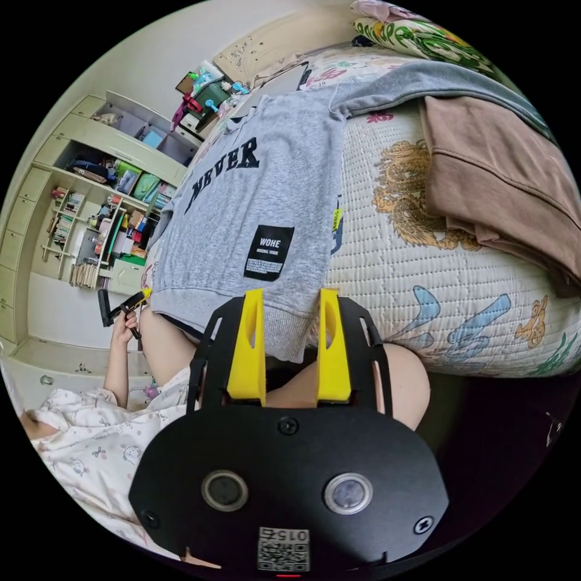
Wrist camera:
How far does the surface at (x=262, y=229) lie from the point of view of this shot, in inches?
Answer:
roughly 10.4 inches
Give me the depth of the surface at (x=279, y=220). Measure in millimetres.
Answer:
roughly 254 millimetres
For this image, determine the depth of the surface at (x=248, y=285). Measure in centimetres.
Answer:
roughly 25.3 centimetres
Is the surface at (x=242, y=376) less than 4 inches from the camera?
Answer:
yep
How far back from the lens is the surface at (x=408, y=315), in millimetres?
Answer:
roughly 163 millimetres
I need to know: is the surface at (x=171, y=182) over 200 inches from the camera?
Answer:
nope
